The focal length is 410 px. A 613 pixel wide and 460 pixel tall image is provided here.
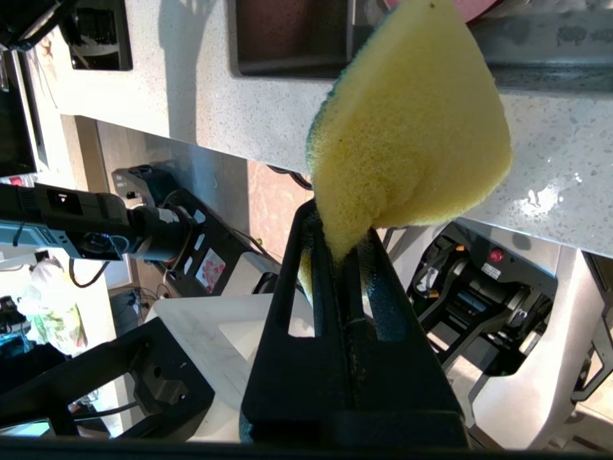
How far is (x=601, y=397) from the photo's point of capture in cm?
111.1

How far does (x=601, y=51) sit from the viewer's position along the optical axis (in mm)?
417

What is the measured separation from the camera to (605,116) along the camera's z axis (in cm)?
25.9

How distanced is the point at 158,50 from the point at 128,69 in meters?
0.117

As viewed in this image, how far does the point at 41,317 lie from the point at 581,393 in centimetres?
174.3

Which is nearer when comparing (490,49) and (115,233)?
(490,49)

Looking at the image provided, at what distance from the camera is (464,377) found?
1.190 metres

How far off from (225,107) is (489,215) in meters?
0.360

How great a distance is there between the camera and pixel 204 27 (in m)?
0.528

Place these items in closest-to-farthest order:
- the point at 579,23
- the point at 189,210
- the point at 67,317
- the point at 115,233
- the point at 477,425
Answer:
the point at 579,23 → the point at 115,233 → the point at 189,210 → the point at 477,425 → the point at 67,317

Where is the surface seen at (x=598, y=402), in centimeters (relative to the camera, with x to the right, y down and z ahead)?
(78.4, 46.4, 111.9)

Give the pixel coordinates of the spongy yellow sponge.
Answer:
(415,121)

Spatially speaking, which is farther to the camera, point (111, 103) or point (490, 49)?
point (111, 103)

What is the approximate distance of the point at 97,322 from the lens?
4.693 ft

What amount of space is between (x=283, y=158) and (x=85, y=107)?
675 millimetres

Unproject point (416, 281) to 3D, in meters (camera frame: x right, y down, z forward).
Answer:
(0.307, 0.144, 1.163)

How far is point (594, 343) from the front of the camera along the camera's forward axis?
900 millimetres

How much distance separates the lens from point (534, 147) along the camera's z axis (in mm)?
290
